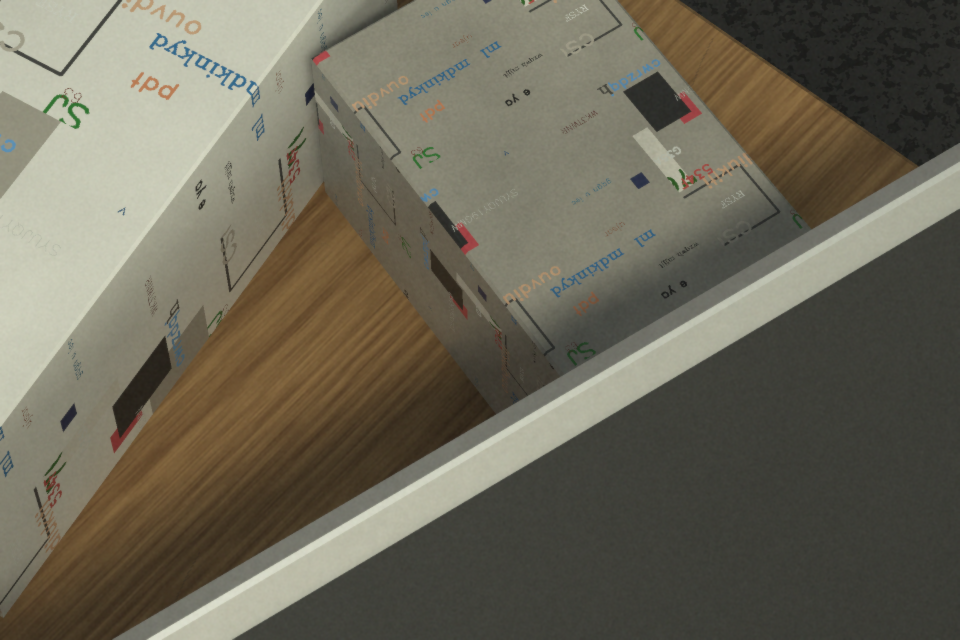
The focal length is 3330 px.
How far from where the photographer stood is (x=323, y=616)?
632 millimetres

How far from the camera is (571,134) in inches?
31.52

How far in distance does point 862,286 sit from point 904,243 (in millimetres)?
12

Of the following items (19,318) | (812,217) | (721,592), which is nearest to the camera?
(721,592)

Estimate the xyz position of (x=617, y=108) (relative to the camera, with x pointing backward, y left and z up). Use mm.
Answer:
(-804, -33, 51)

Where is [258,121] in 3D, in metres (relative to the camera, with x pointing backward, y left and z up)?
(-0.808, 0.054, 0.048)

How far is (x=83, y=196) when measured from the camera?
78.2 centimetres

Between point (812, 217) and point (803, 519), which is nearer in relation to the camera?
point (803, 519)

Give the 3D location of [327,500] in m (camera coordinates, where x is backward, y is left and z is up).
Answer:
(-0.825, 0.038, -0.045)

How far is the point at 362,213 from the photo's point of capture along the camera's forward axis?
84.7 cm

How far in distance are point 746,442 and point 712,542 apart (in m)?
0.022

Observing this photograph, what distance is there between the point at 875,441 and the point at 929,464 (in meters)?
0.016

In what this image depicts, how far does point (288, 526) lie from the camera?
2.697ft

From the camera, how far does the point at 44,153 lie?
788 millimetres

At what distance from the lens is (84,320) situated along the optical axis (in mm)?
768

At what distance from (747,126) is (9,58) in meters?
0.199

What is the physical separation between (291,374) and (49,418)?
0.279ft

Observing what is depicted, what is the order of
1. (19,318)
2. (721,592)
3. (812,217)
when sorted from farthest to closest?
1. (812,217)
2. (19,318)
3. (721,592)

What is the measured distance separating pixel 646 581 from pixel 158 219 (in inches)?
6.92

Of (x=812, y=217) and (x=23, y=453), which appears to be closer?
(x=23, y=453)

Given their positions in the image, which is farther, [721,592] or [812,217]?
[812,217]

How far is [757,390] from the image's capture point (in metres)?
0.660

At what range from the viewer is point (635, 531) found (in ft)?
2.160
